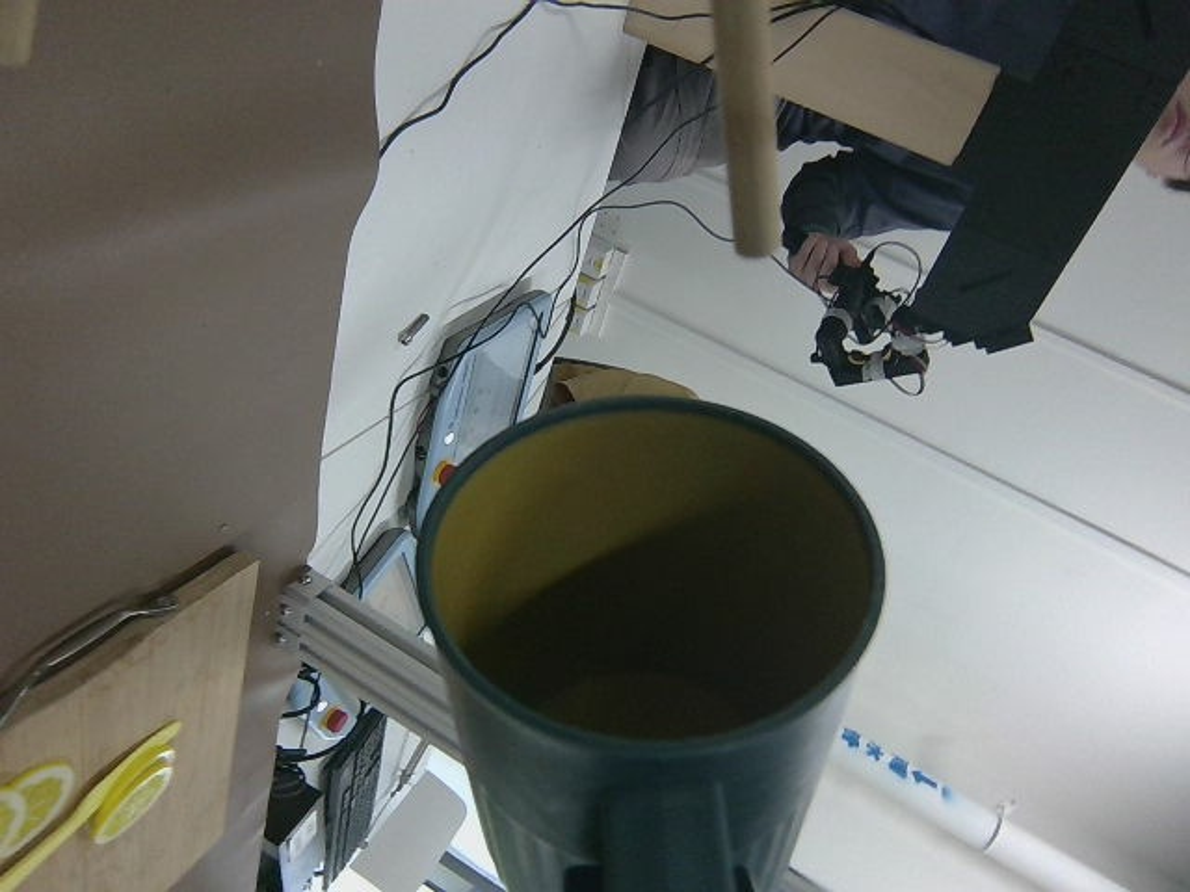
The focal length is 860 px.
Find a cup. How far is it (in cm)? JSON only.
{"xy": [672, 723], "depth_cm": 20.4}
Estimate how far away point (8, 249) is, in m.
0.32
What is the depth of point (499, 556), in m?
0.18
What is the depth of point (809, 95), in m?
0.94
